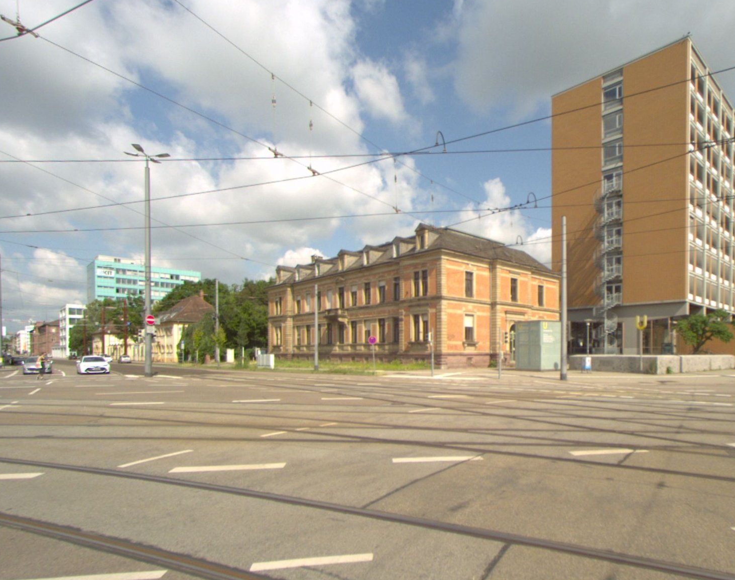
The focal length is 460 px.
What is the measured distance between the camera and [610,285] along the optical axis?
181 ft

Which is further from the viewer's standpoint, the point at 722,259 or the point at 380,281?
the point at 722,259

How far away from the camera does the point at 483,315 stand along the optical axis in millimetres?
43939

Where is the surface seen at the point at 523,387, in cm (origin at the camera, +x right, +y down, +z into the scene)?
(835, 510, 2289)

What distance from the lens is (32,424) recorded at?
12348 millimetres

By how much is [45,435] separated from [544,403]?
44.4 feet

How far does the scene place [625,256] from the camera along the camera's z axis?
53.9 meters

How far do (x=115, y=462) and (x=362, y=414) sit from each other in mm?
5945

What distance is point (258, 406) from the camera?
48.7 ft

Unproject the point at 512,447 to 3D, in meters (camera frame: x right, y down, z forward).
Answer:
(2.76, 2.95, 8.00)

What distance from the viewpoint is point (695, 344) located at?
44376 millimetres

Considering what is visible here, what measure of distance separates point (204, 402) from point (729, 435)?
15246 mm

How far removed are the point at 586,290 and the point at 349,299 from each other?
3119cm

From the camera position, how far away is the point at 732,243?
6060 cm

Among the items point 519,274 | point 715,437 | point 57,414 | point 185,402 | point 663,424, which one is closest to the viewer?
point 715,437

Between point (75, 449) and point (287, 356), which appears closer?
point (75, 449)

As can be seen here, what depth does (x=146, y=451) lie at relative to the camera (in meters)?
8.43

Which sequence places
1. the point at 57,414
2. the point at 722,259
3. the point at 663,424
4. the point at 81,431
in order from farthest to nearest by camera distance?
the point at 722,259 > the point at 57,414 > the point at 81,431 > the point at 663,424

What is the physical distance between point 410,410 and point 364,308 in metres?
39.5

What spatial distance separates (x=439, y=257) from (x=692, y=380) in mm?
23129

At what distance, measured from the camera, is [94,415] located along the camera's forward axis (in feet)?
44.5

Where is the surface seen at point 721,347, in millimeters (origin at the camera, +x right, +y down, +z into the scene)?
(41655, 6293, 46839)

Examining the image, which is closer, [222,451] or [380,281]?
[222,451]
